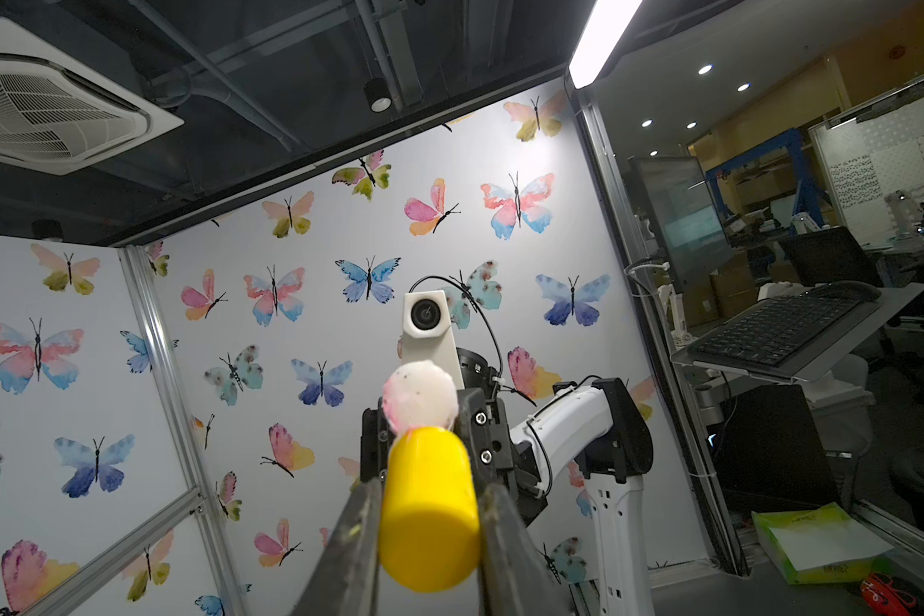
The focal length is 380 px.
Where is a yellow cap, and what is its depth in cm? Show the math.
Pixel: (429, 522)
Edges: (381, 511), (477, 507)
Apparent size = √((477 − 381)² + (511 − 507)²) = 96 px
True size ≈ 2.1 cm
Distance = focal length × true size ÷ apparent size = 380 × 2.1 ÷ 96 = 8.3 cm
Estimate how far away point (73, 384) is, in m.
0.680
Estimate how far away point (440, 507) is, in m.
0.080
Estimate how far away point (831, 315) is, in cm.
66.4
